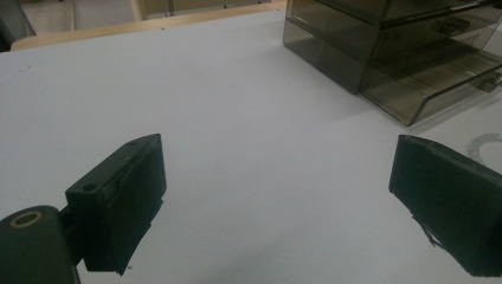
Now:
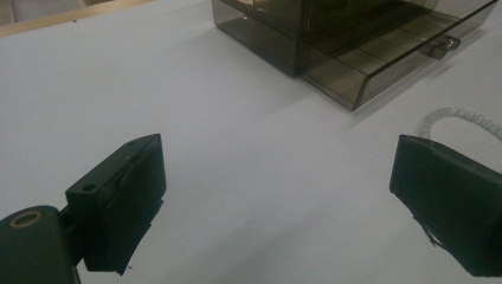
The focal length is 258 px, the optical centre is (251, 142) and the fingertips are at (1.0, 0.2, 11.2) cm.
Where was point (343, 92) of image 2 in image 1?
[400, 110]
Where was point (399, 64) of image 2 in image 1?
[453, 92]
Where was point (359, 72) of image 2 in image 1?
[419, 94]
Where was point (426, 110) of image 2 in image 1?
[475, 133]
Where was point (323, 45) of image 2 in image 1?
[384, 69]
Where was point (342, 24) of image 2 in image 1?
[401, 53]
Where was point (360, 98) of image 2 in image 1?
[418, 115]
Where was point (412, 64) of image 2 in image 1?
[463, 94]
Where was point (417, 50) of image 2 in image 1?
[468, 82]
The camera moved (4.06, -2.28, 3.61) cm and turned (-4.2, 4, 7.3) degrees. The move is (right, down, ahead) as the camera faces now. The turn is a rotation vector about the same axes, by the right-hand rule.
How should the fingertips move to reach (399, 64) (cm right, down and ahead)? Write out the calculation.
Same point in image 1: (453, 92)
Lens distortion: small, but the point shifts too little to triangulate reliably
Estimated depth ≈ 19.1 cm
Right of the camera = (x - centre x) · depth / focal length = (399 - 251) · 19.1 / 258 = 11.0 cm
Down from the camera = (y - centre y) · depth / focal length = (64 - 142) · 19.1 / 258 = -5.8 cm
Offset = (right, down, depth) - fingertips = (11.0, -5.8, 19.1) - (1.0, 0.2, 11.2) = (10.0, -6.0, 7.9) cm
Between the fingers? no
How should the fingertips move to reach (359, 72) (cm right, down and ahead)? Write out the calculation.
Same point in image 1: (419, 94)
Lens distortion: small
Corrected for the turn = (419, 94) rotated by (4.2, -4, -7.3) degrees = (389, 57)
Shift in x = 389 - 359 = 30 px
Pixels from centre = 389 - 251 = 138 px
Depth = (focal length · move right - pixels from centre · move ahead) / shift = (258 · 4.06 - 138 · 3.61) / 30 = (1047.48 - 498.18) / 30 = 549.3 / 30 = 18.3 cm
Right of the camera = (x - centre x) · depth / focal length = (359 - 251) · 18.3 / 258 = 7.7 cm
Down from the camera = (y - centre y) · depth / focal length = (72 - 142) · 18.3 / 258 = -5.0 cm
Offset = (right, down, depth) - fingertips = (7.7, -5.0, 18.3) - (1.0, 0.2, 11.2) = (6.7, -5.2, 7.1) cm
Between the fingers? no
